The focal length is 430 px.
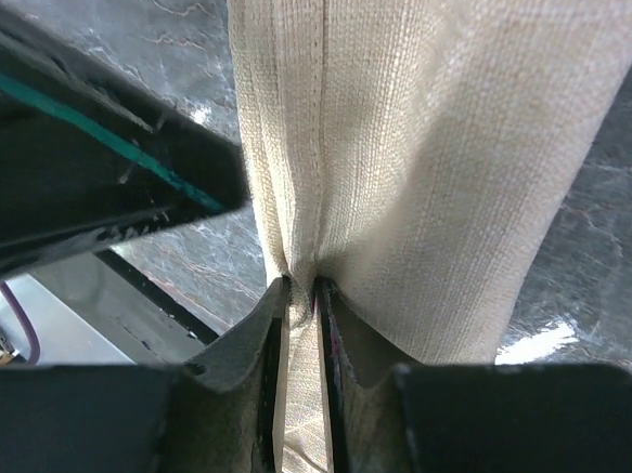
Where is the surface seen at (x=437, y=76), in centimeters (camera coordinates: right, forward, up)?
(2.6, 9.1, 3.5)

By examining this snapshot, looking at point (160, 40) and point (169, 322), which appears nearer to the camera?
point (160, 40)

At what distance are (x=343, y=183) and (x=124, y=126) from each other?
0.068m

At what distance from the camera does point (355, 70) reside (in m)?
0.102

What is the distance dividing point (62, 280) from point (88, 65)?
0.305 meters

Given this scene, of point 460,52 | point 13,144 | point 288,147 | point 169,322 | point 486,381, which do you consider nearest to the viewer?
point 486,381

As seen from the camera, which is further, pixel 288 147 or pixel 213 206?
pixel 288 147

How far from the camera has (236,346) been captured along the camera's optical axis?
0.291 ft

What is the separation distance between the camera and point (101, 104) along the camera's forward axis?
0.206 feet

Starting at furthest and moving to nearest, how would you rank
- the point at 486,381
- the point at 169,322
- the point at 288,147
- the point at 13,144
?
the point at 169,322 → the point at 288,147 → the point at 13,144 → the point at 486,381

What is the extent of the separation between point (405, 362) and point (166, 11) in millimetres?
116

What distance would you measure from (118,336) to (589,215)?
0.325 metres

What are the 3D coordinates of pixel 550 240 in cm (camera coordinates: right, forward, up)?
(5.8, 10.5, -0.1)

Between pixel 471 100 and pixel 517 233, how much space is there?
35 mm

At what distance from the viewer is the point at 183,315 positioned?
0.822 ft

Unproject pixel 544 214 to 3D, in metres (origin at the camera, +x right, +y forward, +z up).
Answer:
(0.053, 0.098, 0.005)

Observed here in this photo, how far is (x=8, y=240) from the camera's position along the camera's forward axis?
0.064m

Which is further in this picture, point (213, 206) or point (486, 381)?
point (213, 206)

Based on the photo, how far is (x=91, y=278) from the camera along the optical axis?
283 mm

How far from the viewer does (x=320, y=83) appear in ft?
0.350

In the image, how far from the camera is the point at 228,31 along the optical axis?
4.52 inches

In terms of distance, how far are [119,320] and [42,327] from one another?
216mm

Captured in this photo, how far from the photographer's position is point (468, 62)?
85 mm
